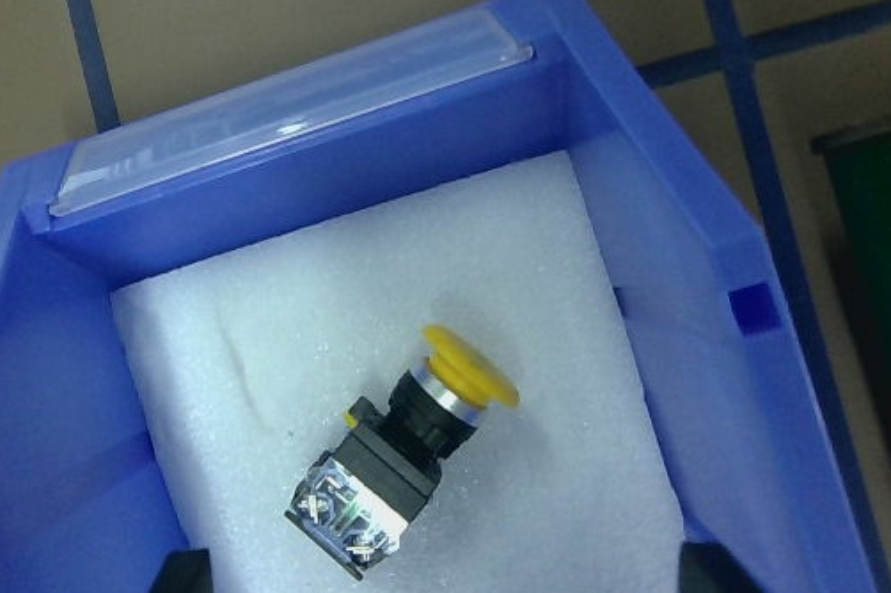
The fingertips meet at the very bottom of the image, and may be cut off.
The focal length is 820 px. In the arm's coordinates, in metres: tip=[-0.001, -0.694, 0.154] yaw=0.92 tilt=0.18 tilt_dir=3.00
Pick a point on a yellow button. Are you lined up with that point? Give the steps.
Yellow button: pixel (407, 442)
Spot straight below the gripper: (447, 470)
Offset right in the image ≈ -0.012 m
Offset up in the image ≈ 0.010 m
Image right, in the arm's axes = (cos(yaw), sin(yaw)) = (cos(0.92), sin(0.92)) = (0.606, 0.796)
Image up, in the arm's axes = (-sin(yaw), cos(yaw)) = (-0.796, 0.606)
Move = offset right × image right + offset up × image up = -0.012 × (0.606, 0.796) + 0.010 × (-0.796, 0.606) = (-0.015, -0.003) m
New position = tip + move = (-0.001, -0.694) + (-0.015, -0.003) = (-0.016, -0.697) m
Distance to move = √((-0.015)² + (-0.003)²) = 0.015 m
Lined up (within 0.02 m)? 0.015 < 0.02, so yes
